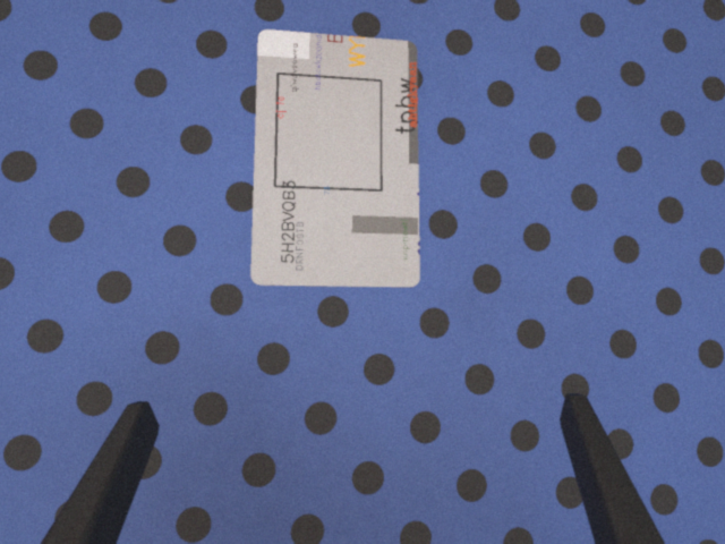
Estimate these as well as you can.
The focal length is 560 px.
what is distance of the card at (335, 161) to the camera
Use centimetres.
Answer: 18.6 cm.
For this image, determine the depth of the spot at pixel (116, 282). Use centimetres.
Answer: 17.5 cm.
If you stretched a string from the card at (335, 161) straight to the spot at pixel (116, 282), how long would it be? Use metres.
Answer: 0.078 m.
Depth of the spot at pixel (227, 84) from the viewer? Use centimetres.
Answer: 18.7 cm.
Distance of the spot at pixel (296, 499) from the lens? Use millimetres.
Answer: 171 mm.
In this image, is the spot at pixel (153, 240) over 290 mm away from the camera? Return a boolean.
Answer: False
